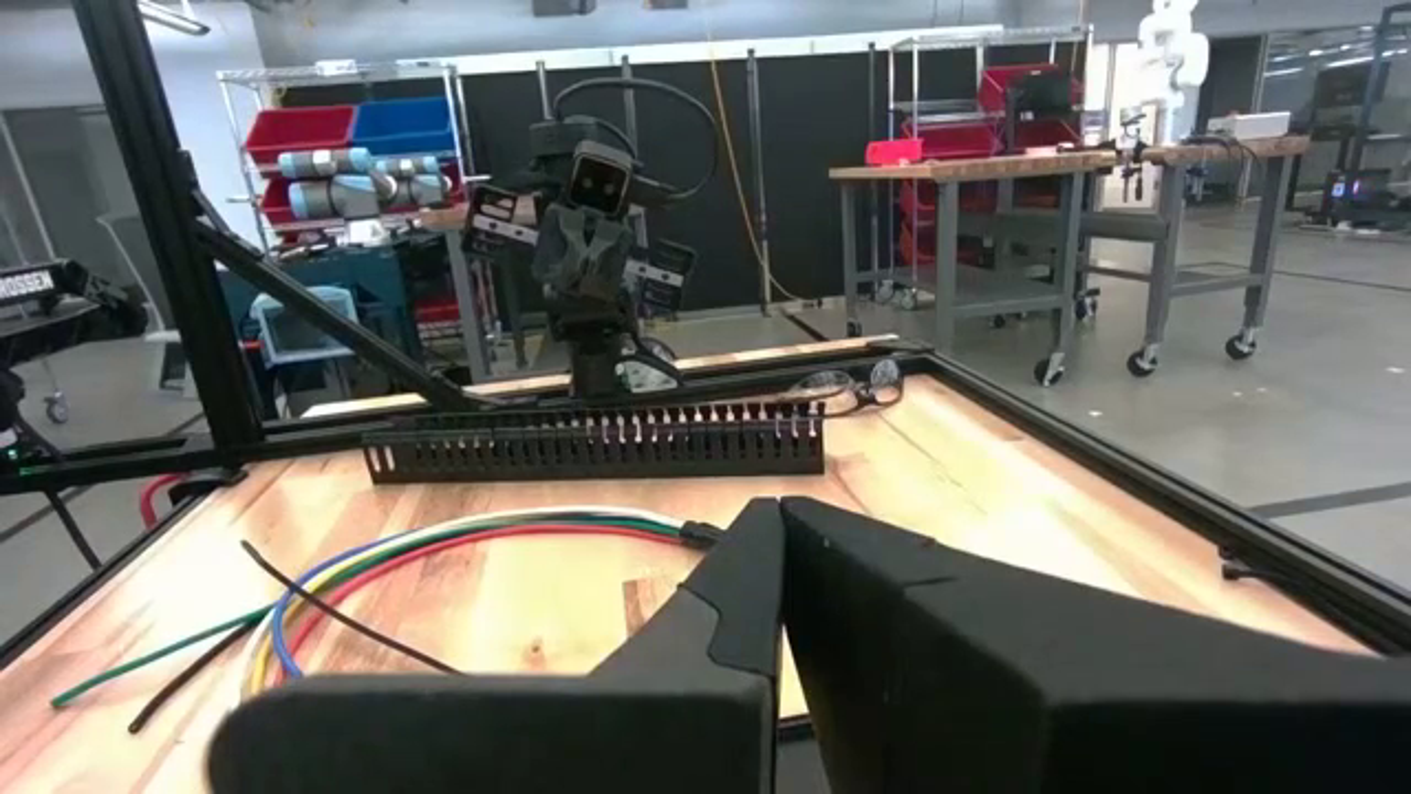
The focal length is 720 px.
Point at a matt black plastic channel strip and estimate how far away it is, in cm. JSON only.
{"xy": [722, 440], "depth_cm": 59.0}
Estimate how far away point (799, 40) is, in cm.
455.6
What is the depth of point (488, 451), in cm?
62.0
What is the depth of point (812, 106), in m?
4.627
